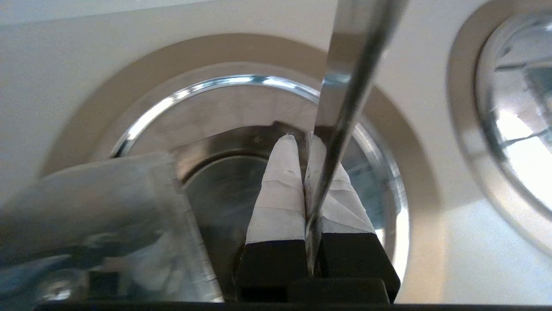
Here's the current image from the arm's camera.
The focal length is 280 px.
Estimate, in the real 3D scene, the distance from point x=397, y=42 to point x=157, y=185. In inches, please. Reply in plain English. I get 10.0in.
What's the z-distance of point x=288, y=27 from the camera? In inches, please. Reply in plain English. That's 10.2in.
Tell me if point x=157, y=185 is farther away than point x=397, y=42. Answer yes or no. no
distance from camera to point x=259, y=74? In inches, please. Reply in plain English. It's roughly 9.4in from the lens.
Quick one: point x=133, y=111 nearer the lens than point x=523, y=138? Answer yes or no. yes
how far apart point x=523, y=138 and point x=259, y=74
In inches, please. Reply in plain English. Approximately 10.2in.
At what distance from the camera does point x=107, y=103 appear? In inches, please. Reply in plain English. Close to 8.5in.
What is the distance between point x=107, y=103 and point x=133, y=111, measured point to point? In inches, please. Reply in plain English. Roughly 0.9in in a straight line.
